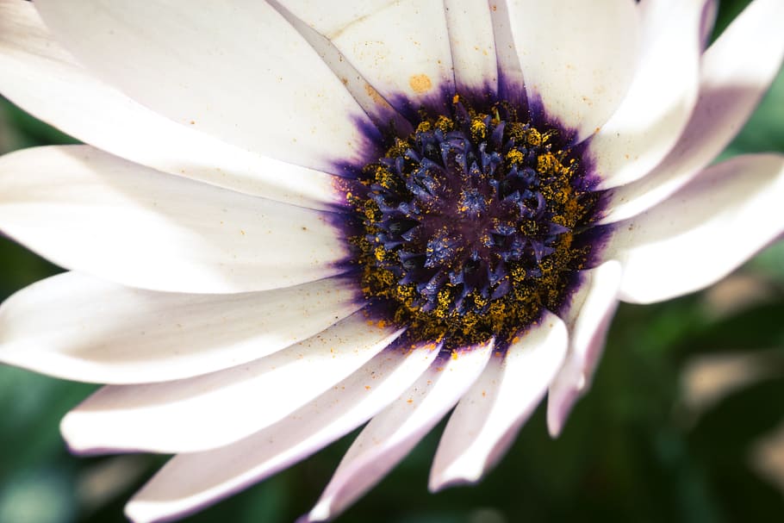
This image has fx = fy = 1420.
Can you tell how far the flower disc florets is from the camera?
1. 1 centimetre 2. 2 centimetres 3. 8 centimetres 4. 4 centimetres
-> 3
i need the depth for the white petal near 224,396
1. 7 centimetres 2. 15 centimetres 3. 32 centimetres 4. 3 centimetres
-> 1
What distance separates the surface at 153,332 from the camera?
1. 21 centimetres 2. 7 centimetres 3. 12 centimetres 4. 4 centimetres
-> 2
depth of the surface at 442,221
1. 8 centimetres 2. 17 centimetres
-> 1
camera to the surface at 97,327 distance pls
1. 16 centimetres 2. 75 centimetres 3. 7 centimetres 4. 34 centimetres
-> 3
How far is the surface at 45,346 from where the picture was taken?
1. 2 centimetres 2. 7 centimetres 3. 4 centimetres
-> 2
